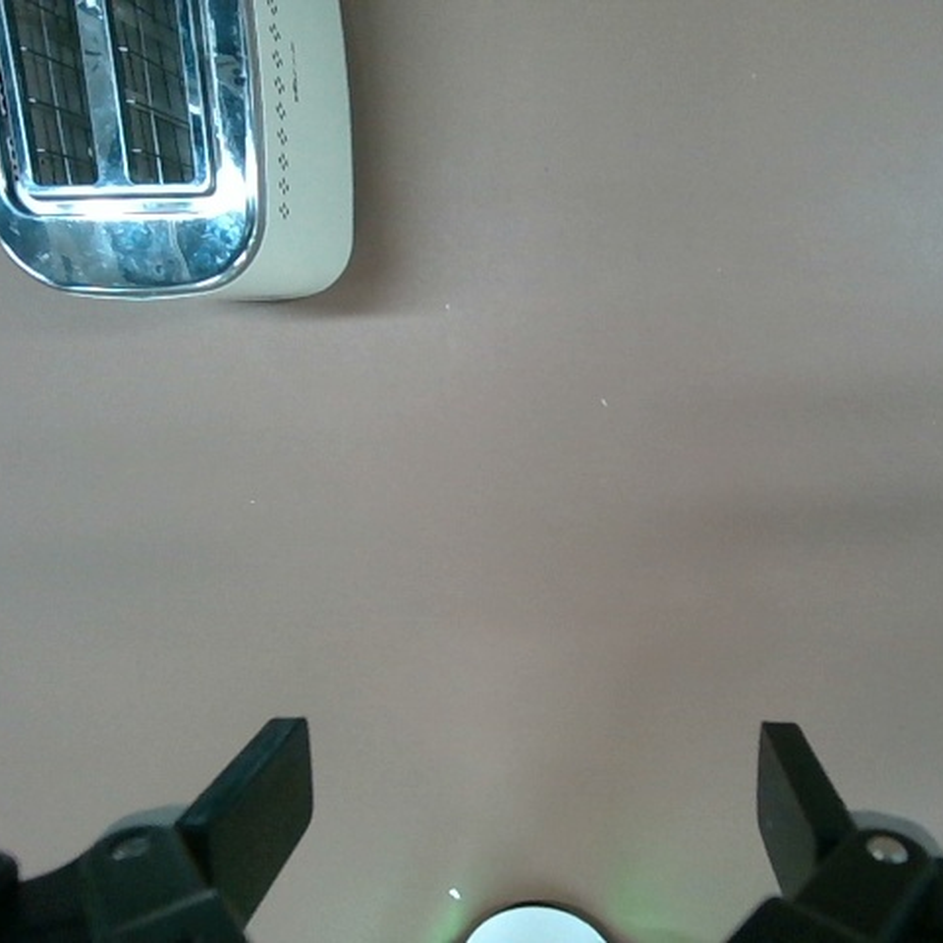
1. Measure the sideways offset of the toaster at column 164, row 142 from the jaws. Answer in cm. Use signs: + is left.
+22.9
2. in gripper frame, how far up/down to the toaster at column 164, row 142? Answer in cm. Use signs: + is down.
-23.1
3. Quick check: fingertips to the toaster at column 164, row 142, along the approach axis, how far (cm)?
28.9
